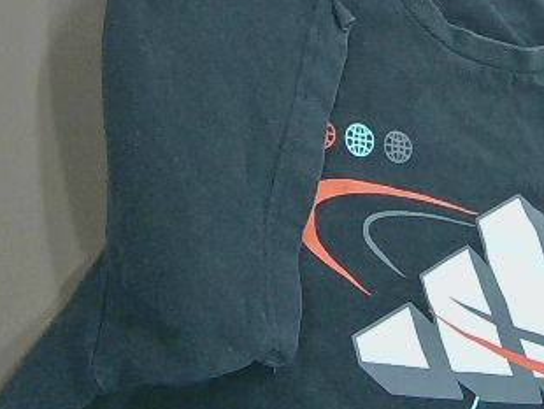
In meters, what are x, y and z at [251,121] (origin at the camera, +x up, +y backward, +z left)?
(0.039, -0.389, 0.009)

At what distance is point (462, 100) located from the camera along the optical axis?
1.495ft

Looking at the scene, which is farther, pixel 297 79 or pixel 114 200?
pixel 297 79

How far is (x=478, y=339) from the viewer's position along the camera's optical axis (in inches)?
16.78

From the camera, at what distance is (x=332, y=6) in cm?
42.7

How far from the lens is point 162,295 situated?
0.33 meters

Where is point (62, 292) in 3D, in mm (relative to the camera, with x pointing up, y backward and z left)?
(-35, -347, 83)

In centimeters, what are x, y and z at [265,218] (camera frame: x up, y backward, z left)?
(-0.6, -37.9, 0.3)

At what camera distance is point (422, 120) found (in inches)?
17.39

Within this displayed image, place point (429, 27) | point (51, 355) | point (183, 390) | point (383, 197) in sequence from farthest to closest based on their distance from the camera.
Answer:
point (429, 27)
point (383, 197)
point (183, 390)
point (51, 355)

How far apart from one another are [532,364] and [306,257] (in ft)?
0.47

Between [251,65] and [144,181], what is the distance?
8.9cm

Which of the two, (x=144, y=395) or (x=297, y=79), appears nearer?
(x=144, y=395)

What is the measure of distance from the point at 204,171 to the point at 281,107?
2.37 inches

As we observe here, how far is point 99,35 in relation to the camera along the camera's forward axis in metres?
0.38

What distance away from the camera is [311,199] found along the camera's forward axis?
396 millimetres

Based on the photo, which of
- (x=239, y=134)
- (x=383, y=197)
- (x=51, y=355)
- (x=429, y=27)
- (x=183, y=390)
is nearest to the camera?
(x=51, y=355)

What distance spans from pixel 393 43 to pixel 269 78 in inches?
3.35

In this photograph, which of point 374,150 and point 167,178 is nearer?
point 167,178

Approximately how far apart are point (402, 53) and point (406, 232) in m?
0.10

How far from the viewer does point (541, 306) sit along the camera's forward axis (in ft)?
1.47

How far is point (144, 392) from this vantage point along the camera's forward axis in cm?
34.8

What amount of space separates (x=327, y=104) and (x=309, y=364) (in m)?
0.13
